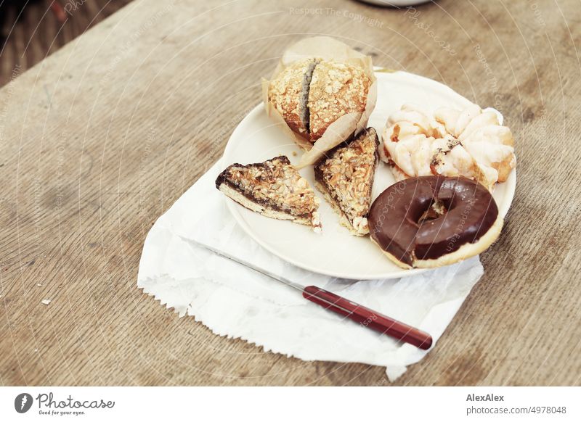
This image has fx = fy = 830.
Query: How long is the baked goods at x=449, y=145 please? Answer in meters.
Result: 0.093 meters.
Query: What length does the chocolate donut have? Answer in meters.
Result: 0.084 meters.
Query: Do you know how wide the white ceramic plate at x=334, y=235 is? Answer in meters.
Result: 0.180 meters.
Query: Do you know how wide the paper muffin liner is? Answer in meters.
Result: 0.087 meters.
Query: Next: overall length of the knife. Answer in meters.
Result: 0.168 meters.
